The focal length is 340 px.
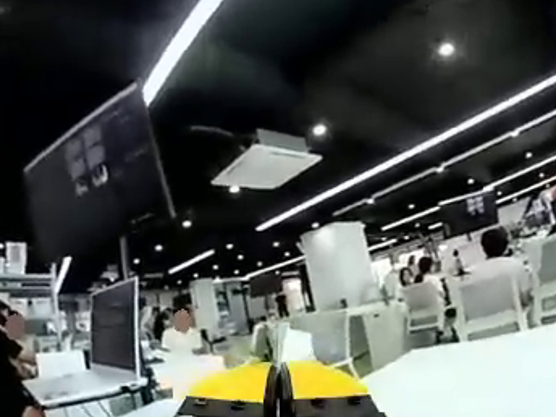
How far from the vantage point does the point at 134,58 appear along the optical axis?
2360mm

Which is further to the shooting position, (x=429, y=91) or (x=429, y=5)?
(x=429, y=91)

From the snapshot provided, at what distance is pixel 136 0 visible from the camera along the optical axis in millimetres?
1864

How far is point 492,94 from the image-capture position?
11.341 feet

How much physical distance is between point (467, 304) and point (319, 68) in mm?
2281

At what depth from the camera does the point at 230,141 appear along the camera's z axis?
3.657 m

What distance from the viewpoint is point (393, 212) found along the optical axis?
5957 mm

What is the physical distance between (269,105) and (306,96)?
0.378 meters

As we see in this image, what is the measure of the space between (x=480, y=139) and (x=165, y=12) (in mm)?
4889

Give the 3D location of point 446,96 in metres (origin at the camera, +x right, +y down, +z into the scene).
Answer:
(1.954, -1.302, 3.449)

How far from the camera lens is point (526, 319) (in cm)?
167.7

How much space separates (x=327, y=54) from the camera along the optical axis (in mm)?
2686

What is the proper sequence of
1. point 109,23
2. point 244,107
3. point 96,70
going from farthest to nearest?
point 244,107 → point 96,70 → point 109,23

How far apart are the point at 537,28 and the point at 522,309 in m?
2.736

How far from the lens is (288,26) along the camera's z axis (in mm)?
2342

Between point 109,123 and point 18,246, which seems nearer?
point 109,123

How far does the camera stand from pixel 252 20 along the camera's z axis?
7.330 feet

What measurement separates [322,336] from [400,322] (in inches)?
53.34

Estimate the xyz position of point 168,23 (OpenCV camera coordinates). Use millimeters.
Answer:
(-793, -1350, 2130)

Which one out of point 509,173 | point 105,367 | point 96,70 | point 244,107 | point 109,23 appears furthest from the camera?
point 509,173

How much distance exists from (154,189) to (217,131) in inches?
111.86

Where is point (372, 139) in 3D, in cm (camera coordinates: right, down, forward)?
(121.0, -88.1, 419.2)
